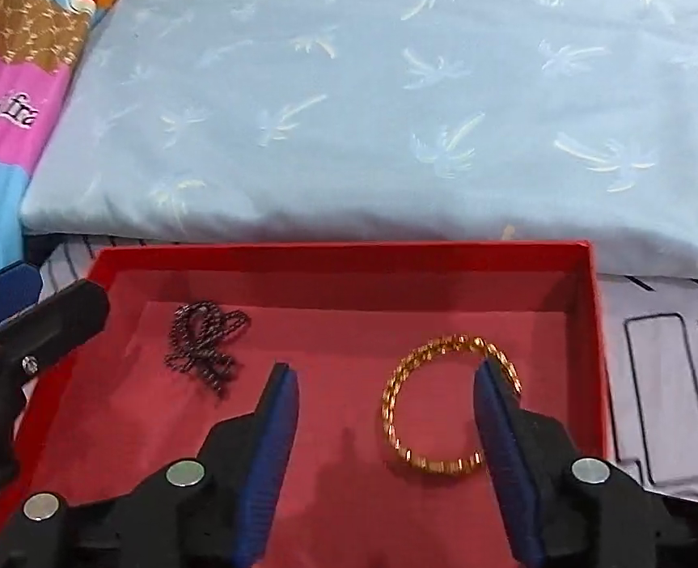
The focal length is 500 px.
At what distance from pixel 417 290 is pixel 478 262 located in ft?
0.11

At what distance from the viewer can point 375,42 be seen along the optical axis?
311 millimetres

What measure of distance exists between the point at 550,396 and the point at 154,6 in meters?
0.59

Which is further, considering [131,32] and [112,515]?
[131,32]

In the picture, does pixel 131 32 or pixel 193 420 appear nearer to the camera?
pixel 193 420

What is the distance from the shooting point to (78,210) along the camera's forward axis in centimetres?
30.1

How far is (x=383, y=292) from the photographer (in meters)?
0.22

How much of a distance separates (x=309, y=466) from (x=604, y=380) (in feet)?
0.40

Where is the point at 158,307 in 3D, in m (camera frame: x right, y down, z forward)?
(-0.107, 0.014, 0.269)

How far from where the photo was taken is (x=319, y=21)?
35.1 centimetres

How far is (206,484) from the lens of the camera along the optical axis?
3.09 inches

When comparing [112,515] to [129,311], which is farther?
[129,311]

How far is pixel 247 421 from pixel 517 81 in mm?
238

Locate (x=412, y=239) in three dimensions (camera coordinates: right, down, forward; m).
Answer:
(0.028, -0.020, 0.219)

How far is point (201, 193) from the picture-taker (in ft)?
0.86

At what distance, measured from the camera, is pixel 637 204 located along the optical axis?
18.7 centimetres

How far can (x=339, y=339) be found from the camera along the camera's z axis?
0.23 metres

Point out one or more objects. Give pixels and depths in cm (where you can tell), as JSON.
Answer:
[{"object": "gold bracelet", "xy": [448, 410]}, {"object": "dark beaded chain", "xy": [209, 345]}, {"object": "folded light blue blanket", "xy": [545, 74], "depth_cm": 25.1}, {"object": "red tray", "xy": [351, 256], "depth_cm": 20.5}]
